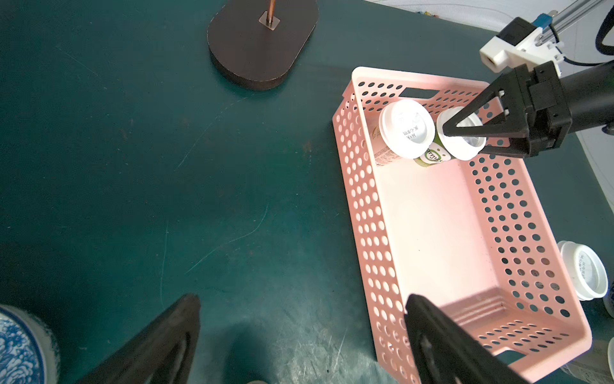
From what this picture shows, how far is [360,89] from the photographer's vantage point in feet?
0.92

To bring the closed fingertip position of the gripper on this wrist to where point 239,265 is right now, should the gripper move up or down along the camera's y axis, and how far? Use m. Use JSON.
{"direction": "down", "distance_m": 0.032}

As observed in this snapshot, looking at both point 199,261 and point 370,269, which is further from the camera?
point 370,269

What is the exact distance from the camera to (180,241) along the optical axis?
229mm

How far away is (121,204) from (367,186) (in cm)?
26.3

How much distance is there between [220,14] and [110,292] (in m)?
0.34

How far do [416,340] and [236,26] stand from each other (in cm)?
37.1

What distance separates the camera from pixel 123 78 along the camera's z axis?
0.26m

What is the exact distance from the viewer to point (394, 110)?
26.0 centimetres

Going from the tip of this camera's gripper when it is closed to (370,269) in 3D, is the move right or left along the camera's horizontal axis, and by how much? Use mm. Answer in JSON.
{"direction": "right", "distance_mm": 78}

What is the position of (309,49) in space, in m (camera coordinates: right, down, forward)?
(0.010, -0.208, 0.349)

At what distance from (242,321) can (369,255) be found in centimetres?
15.5

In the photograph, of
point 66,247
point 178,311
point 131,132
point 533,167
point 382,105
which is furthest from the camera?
point 533,167

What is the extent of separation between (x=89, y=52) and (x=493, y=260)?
24.12 inches

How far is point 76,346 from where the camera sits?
0.19 meters

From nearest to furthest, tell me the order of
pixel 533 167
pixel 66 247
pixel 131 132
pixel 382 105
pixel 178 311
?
pixel 178 311 → pixel 66 247 → pixel 131 132 → pixel 382 105 → pixel 533 167

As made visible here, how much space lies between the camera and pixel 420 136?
0.874 ft

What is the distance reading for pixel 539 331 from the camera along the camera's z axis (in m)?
0.27

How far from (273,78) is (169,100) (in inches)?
5.26

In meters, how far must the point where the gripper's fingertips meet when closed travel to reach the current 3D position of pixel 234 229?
0.17

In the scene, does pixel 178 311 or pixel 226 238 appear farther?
pixel 226 238

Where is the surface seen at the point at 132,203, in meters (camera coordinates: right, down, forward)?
(-0.180, 0.018, 0.226)

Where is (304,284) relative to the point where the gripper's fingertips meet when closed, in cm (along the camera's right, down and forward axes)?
(0.1, 5.8, 15.8)

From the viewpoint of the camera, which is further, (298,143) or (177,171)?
(298,143)

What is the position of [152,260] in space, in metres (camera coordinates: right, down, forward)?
(-0.153, 0.071, 0.218)

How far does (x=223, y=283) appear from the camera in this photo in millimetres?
230

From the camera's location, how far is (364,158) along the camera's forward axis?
0.25m
